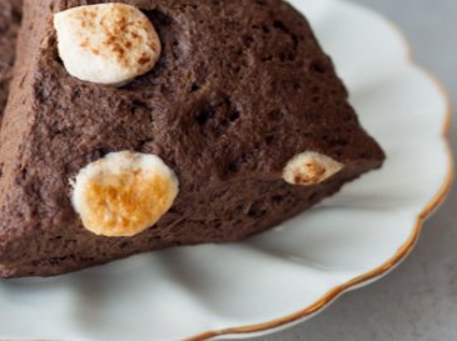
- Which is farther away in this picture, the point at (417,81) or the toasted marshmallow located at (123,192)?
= point at (417,81)
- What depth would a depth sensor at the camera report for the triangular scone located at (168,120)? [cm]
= 28.8
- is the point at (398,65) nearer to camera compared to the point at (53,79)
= no
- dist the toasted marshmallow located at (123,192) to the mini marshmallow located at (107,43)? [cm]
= 2.7
